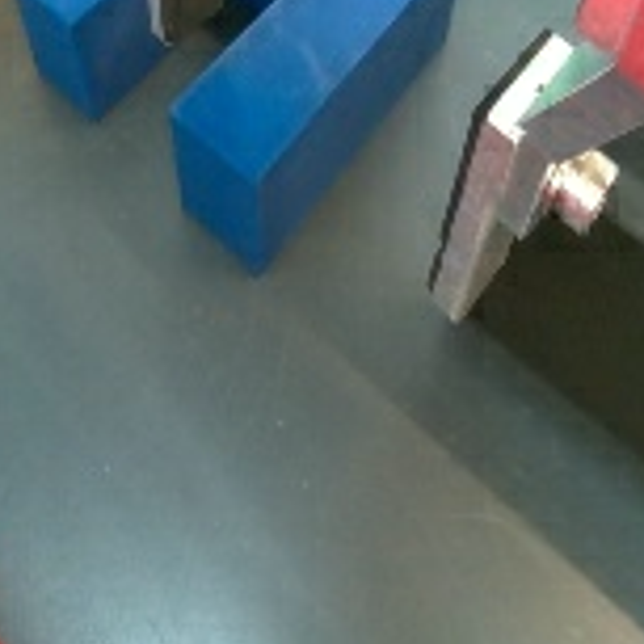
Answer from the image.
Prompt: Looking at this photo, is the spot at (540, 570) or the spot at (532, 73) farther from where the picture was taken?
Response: spot at (540, 570)

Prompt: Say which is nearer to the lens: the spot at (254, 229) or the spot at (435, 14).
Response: spot at (254, 229)

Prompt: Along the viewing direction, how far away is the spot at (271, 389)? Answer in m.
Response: 0.169

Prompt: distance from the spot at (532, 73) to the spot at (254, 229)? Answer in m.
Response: 0.078

